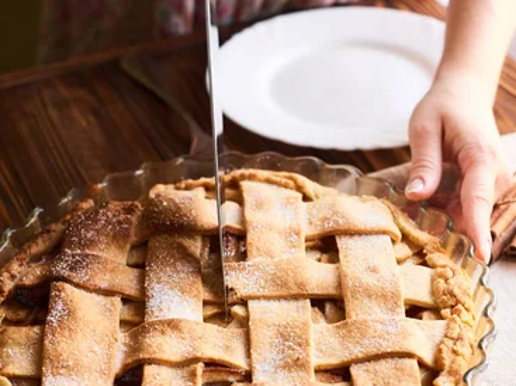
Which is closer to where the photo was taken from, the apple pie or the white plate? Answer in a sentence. Looking at the apple pie and the white plate, what sits nearer the lens is the apple pie.
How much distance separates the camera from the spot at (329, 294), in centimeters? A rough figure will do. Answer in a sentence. The estimated depth of the spot at (329, 294) from the camera is 78 centimetres.
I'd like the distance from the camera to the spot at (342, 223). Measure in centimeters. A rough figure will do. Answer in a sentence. The spot at (342, 223) sits 82 centimetres from the camera.
